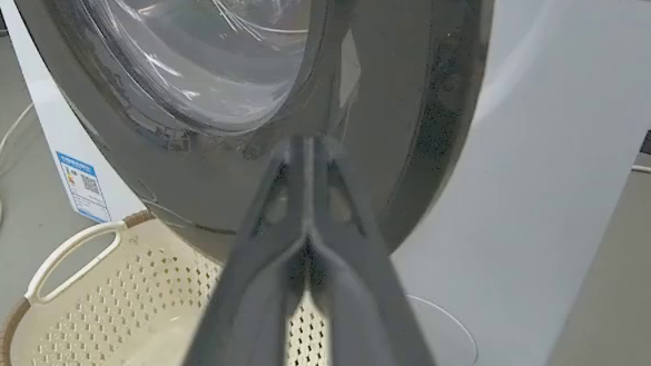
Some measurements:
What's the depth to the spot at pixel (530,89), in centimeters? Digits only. 34.4
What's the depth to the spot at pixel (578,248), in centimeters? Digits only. 40.4
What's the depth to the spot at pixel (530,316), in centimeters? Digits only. 46.8
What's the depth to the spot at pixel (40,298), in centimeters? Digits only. 51.4
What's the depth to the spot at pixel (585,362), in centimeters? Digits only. 63.6
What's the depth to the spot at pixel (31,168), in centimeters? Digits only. 88.5
